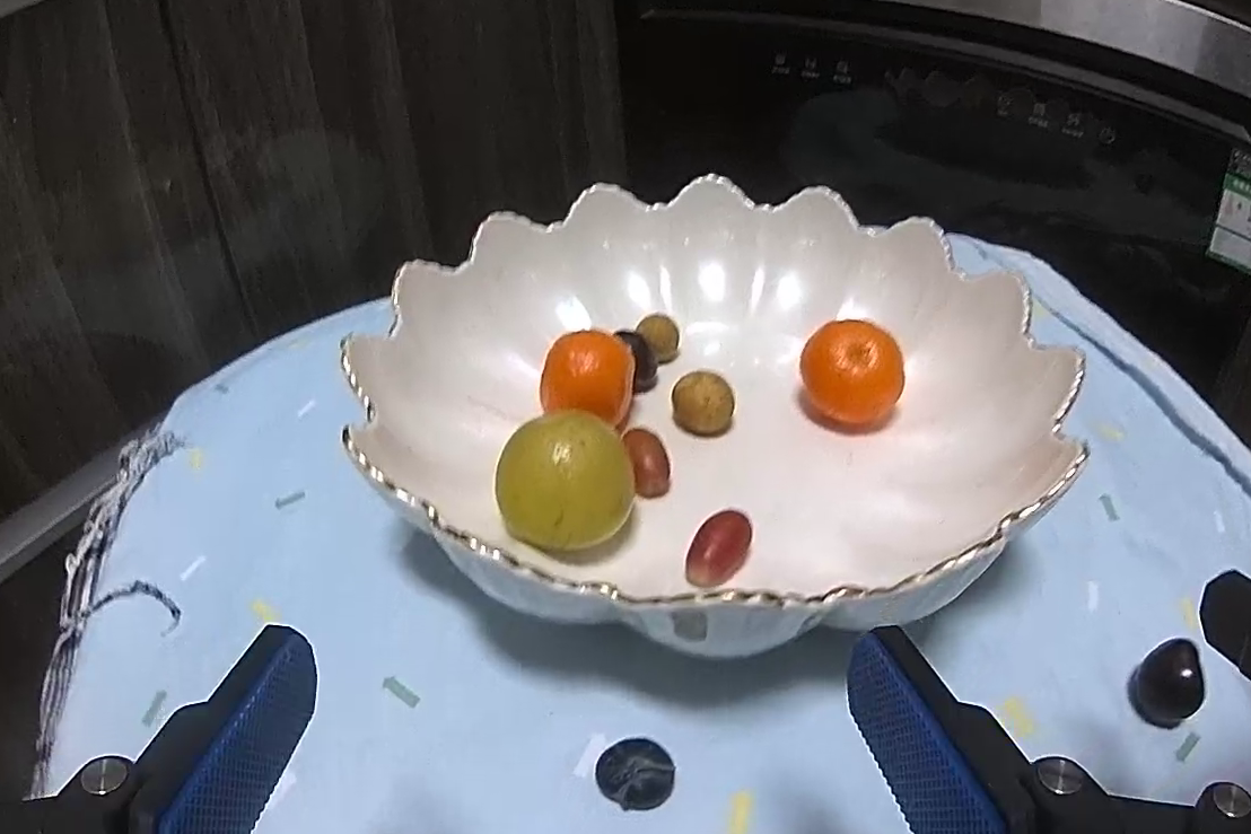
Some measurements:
- the speckled yellow fruit seen at (x=561, y=473) grasp width: 46 millimeters
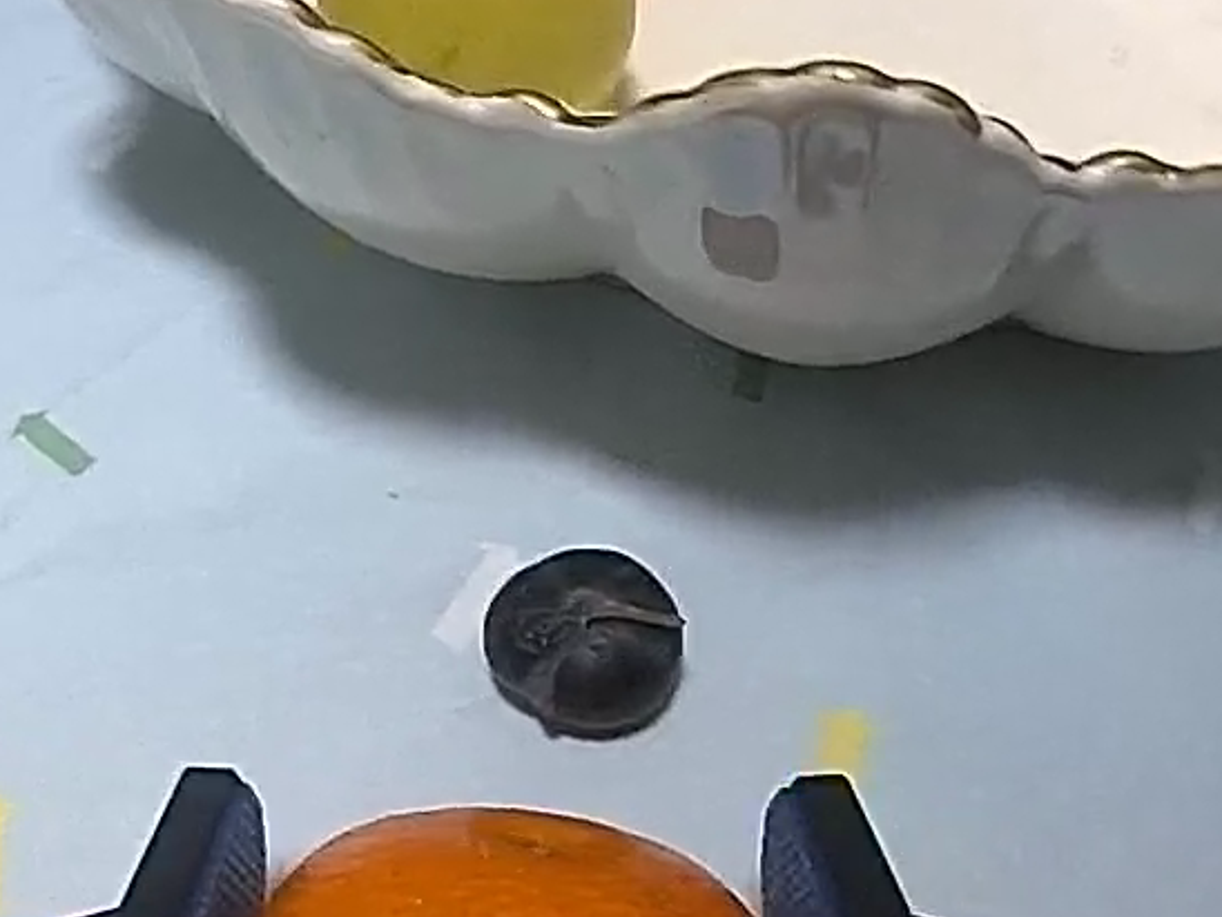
- the dark blueberry-like fruit seen at (x=585, y=639) grasp width: 22 millimeters
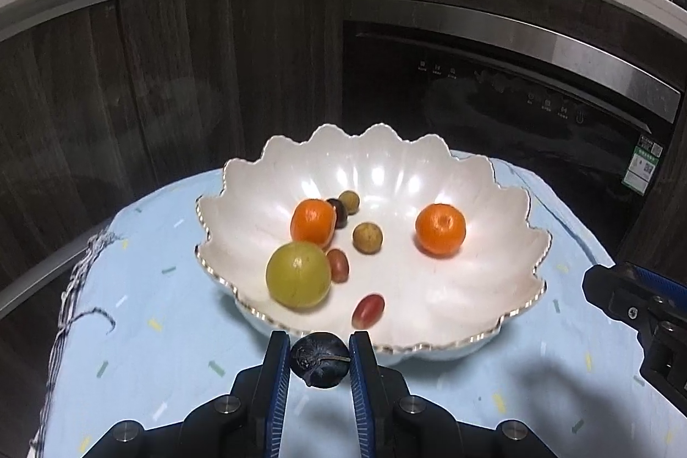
- the blueberry seen at (x=321, y=356) grasp width: 21 millimeters
